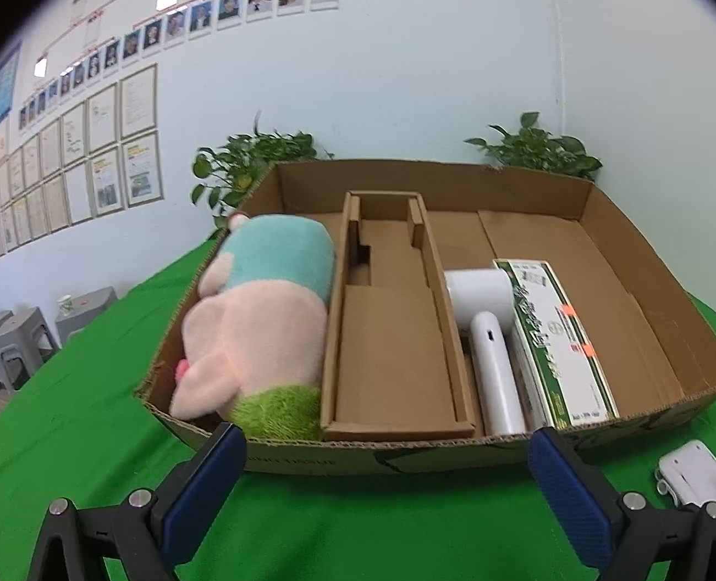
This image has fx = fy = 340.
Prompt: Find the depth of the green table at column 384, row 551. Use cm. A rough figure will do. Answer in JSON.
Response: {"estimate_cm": 13}

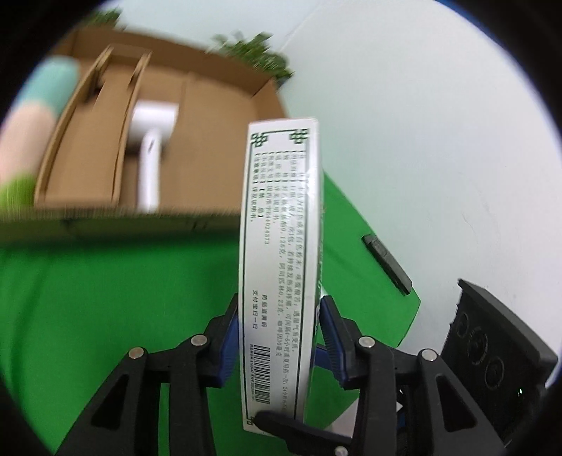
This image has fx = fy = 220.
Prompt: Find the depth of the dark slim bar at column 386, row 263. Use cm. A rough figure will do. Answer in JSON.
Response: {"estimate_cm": 41}

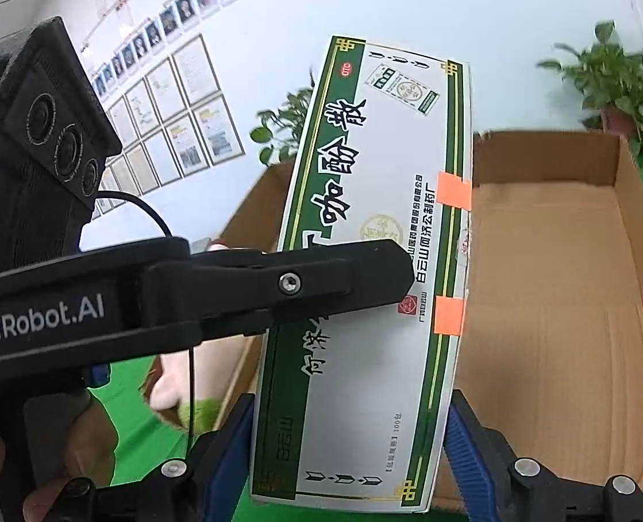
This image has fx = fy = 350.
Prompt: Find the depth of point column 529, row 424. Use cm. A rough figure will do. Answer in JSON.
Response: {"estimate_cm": 19}

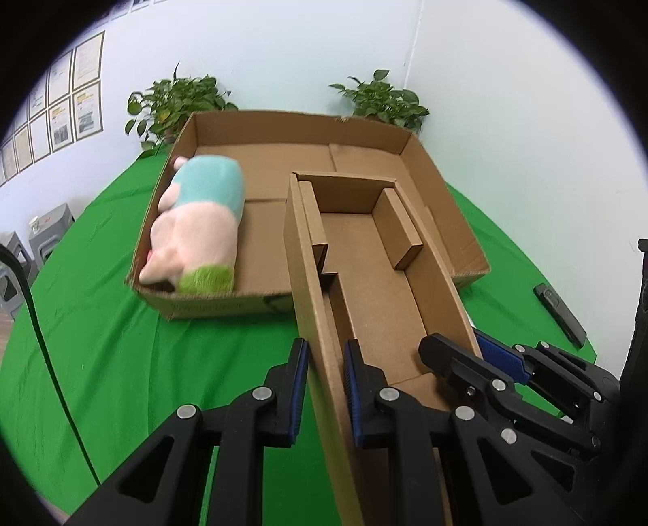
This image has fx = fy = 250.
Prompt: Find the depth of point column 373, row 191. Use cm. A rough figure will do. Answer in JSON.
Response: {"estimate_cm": 18}

